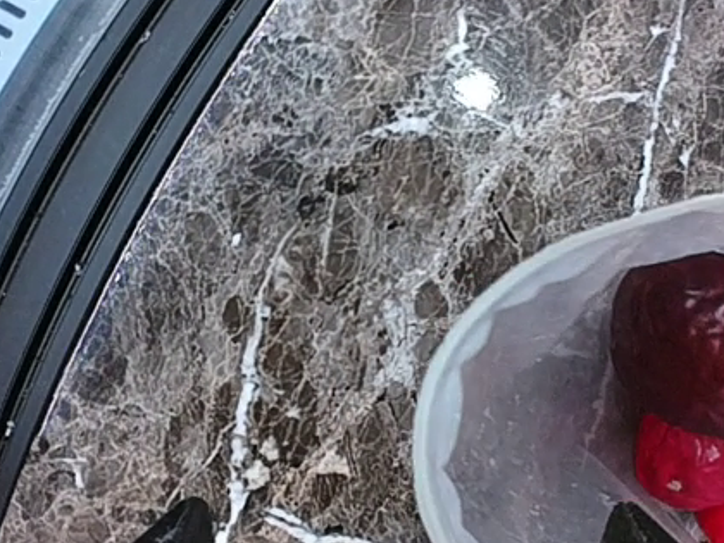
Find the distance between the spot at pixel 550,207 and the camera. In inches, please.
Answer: From where the picture was taken, the spot at pixel 550,207 is about 10.5 inches away.
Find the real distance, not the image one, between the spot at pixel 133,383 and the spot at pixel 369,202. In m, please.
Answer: Between the spot at pixel 133,383 and the spot at pixel 369,202, the distance is 0.130 meters.
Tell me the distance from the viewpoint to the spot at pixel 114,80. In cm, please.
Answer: The distance from the camera to the spot at pixel 114,80 is 23.6 centimeters.
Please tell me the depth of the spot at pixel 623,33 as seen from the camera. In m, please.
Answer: From the viewpoint of this photo, the spot at pixel 623,33 is 0.270 meters away.
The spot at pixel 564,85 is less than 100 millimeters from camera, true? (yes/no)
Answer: no
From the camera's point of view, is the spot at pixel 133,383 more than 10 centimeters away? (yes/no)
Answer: yes
